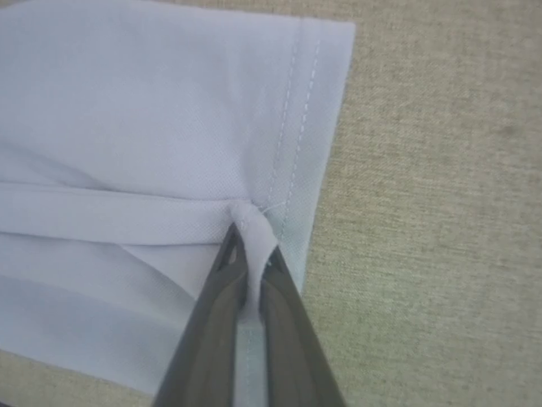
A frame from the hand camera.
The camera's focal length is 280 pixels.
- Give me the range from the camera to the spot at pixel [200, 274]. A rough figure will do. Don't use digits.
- One hundred eight millimetres.
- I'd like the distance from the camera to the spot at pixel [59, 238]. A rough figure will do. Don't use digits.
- One hundred twelve millimetres.
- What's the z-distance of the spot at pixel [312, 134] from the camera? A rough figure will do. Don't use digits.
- One hundred six millimetres.
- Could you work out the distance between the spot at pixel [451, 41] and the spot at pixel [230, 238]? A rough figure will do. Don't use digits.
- One hundred six millimetres.
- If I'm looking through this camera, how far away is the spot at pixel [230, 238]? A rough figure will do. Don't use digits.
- Ninety-four millimetres.
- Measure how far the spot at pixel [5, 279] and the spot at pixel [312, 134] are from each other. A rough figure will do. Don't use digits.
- One hundred fifty-six millimetres.
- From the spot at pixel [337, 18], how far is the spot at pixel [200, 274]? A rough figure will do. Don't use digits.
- One hundred nine millimetres.
